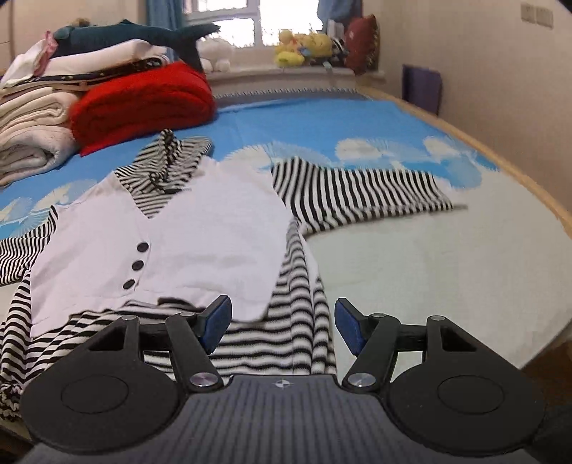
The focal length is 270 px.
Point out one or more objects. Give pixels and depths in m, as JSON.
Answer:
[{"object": "bed", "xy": [447, 271], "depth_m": 0.335}, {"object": "sleeve cuff", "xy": [440, 200], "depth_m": 0.473}]

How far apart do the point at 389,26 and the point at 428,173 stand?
49.73 inches

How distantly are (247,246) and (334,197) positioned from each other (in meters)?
0.190

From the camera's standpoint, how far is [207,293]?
30.4 cm

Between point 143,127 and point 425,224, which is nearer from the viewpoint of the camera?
point 425,224

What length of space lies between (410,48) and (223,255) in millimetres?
1672

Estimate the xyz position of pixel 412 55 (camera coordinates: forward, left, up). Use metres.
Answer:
(1.207, -0.787, 1.130)

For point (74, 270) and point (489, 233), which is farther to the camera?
point (489, 233)

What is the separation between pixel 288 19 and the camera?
1.697m

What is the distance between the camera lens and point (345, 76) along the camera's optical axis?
1316 mm

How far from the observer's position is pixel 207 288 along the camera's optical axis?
317 millimetres

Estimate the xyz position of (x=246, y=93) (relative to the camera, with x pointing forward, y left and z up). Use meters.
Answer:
(1.285, 0.204, 0.794)

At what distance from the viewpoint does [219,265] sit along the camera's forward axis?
353 millimetres

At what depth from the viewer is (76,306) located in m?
0.281

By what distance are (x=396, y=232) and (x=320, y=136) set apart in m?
0.453

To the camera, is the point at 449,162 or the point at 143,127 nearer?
the point at 449,162

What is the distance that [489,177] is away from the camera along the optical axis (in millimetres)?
574

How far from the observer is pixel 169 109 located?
0.817 m
